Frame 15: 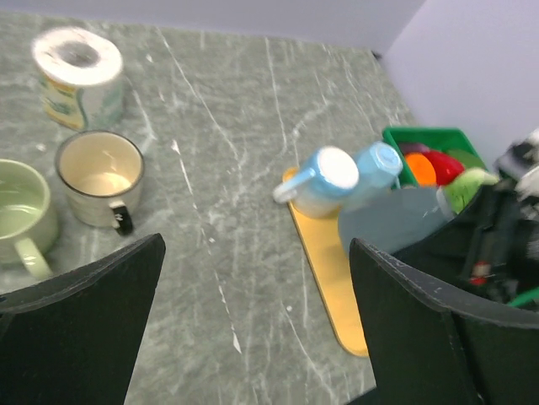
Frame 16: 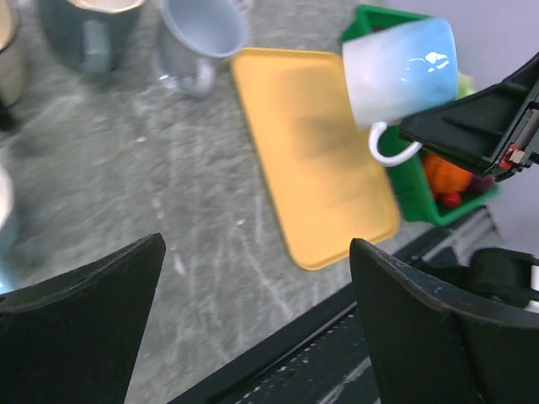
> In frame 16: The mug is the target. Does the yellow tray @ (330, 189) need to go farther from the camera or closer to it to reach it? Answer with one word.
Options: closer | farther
closer
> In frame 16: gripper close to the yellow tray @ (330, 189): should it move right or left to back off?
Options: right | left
left
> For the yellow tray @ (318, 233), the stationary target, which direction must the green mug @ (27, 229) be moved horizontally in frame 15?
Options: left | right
right
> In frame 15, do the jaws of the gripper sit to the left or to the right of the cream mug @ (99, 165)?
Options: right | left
right
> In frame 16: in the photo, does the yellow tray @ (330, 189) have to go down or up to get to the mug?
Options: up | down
up
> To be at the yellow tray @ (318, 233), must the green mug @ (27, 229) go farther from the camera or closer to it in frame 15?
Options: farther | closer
farther
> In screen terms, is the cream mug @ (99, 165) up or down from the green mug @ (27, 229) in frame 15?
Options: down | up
up
